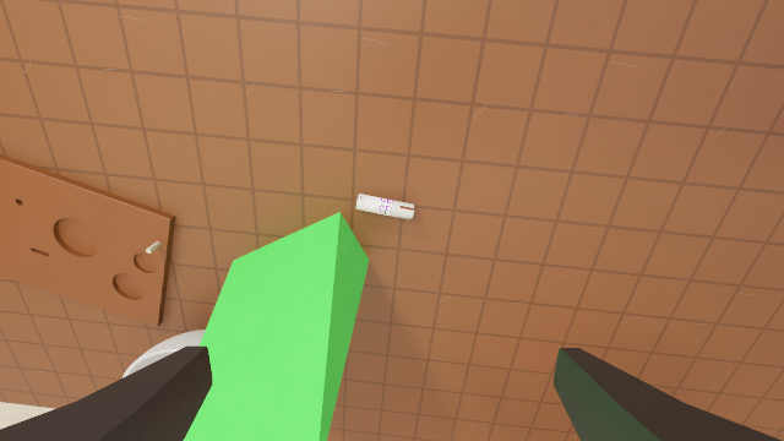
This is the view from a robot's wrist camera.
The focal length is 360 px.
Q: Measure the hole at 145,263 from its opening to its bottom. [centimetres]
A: about 0.4 centimeters
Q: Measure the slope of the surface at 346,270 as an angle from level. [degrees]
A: about 90°
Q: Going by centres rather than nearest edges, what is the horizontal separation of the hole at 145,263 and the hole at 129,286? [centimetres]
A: about 4.0 centimeters
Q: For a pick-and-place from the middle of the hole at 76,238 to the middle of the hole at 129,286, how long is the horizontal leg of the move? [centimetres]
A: about 6.6 centimeters
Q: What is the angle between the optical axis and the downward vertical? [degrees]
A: about 26°
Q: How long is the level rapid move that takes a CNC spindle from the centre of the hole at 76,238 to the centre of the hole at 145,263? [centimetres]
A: about 6.8 centimeters
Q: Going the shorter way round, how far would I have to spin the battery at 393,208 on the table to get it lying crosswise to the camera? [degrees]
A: about 11°
